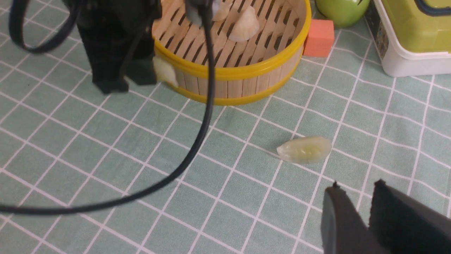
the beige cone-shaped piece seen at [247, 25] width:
3.3 cm
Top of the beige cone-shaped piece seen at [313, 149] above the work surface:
3.0 cm
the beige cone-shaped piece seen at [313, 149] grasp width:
3.2 cm
